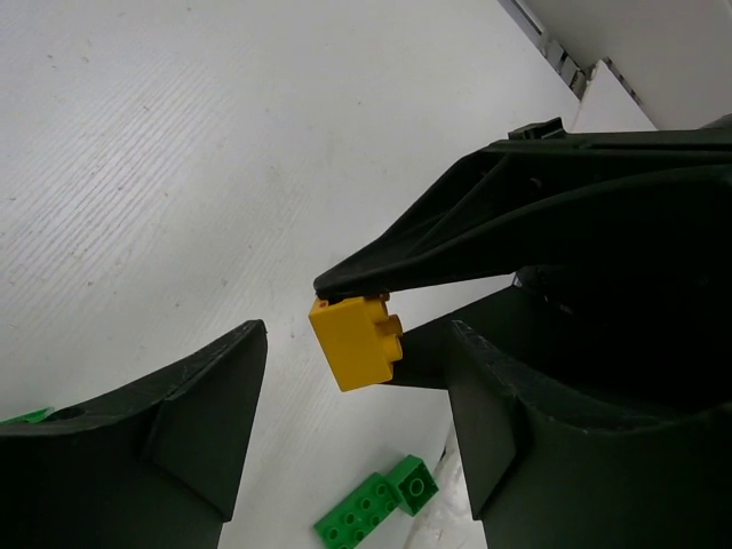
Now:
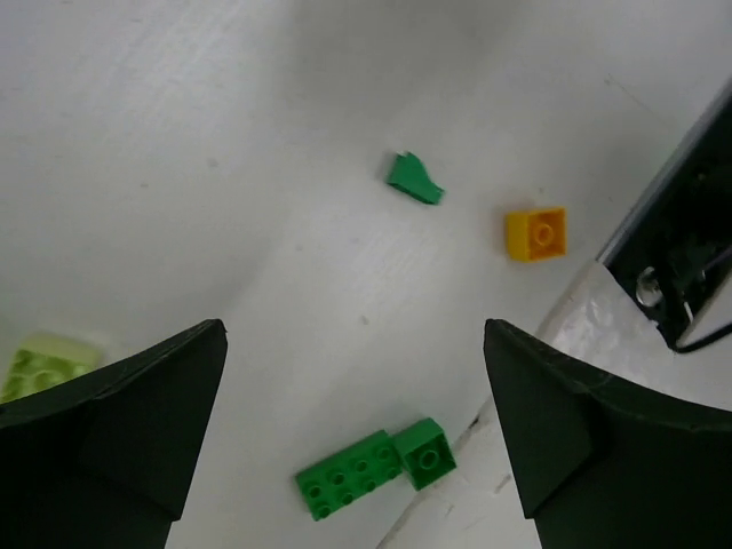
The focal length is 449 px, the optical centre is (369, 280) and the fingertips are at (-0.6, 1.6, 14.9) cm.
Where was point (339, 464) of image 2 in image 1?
[348, 507]
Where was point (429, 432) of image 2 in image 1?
[412, 465]
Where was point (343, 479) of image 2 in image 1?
[353, 518]
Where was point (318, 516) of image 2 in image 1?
out of view
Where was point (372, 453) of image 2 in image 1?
[372, 491]
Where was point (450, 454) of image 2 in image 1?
[431, 480]
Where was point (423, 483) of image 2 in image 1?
[416, 508]
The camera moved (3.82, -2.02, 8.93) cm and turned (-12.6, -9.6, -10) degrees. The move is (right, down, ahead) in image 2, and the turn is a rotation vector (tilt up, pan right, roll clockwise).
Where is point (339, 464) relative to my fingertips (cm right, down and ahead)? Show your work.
In image 1: (348, 507)
Lens distortion: small
Without the rotation = (348, 507) rotated by (12.6, 9.6, 10) degrees = (394, 394)
Disparity in y = 394 - 464 = -70 px
Pixels from centre = 394 - 280 = 114 px
Depth = (focal length * move down - pixels from centre * move ahead) / disparity = (449 * (-2.02) - 114 * 8.93) / (-70) = (-906.98 - 1018.02) / (-70) = -1925 / (-70) = 27.5 cm
Right of the camera = (x - centre x) * depth / focal length = (339 - 369) * 27.5 / 449 = -1.8 cm
Down from the camera = (y - centre y) * depth / focal length = (464 - 280) * 27.5 / 449 = 11.3 cm
From the fingertips = (right, down, depth) - fingertips = (-1.8, 11.3, 27.5) - (-0.6, 1.6, 14.9) = (-1.2, 9.7, 12.6) cm
Between the fingers? no
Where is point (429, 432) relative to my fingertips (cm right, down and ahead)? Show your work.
In image 1: (412, 465)
Lens distortion: small
Without the rotation = (412, 465) rotated by (12.6, 9.6, 10) degrees = (461, 371)
Disparity in y = 371 - 432 = -61 px
Pixels from centre = 371 - 280 = 91 px
Depth = (focal length * move down - pixels from centre * move ahead) / disparity = (449 * (-2.02) - 91 * 8.93) / (-61) = (-906.98 - 812.63) / (-61) = -1719.61 / (-61) = 28.2 cm
Right of the camera = (x - centre x) * depth / focal length = (429 - 369) * 28.2 / 449 = 3.8 cm
Down from the camera = (y - centre y) * depth / focal length = (432 - 280) * 28.2 / 449 = 9.5 cm
From the fingertips = (right, down, depth) - fingertips = (3.8, 9.5, 28.2) - (-0.6, 1.6, 14.9) = (4.4, 7.9, 13.3) cm
Between the fingers? no
